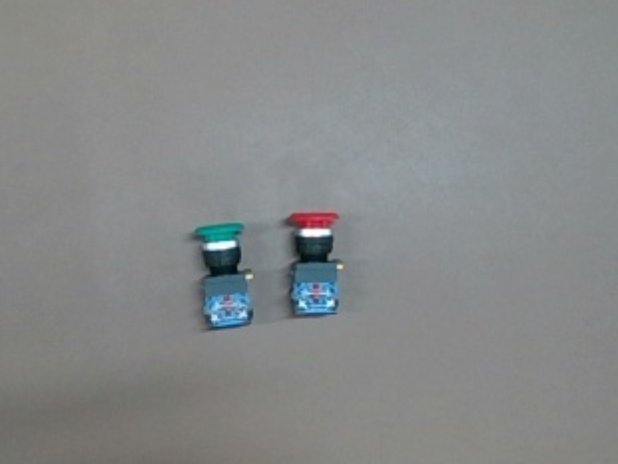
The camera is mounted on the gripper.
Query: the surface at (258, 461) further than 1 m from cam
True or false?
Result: False.
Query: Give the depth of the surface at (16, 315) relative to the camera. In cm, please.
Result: 59.1 cm.
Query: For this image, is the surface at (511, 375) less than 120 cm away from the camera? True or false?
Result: True.
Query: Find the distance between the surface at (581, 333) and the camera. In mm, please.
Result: 632 mm.
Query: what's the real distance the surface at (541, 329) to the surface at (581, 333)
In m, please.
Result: 0.033 m.
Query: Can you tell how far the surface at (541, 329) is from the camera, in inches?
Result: 24.8 in.
